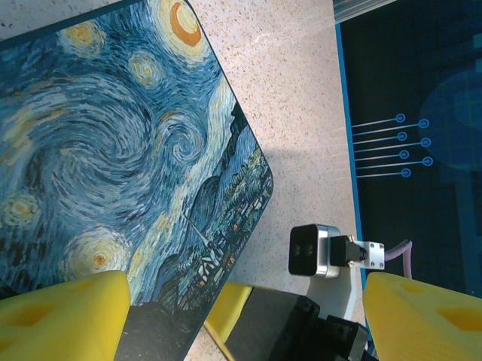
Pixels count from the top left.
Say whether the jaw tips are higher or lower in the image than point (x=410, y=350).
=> The jaw tips are higher in the image.
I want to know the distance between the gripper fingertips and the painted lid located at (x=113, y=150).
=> About 0.067 meters straight-line.
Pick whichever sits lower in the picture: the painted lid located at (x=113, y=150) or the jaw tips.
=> The jaw tips are lower in the picture.
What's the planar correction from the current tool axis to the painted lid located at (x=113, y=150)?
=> It's 0.048 meters left and 0.034 meters up.
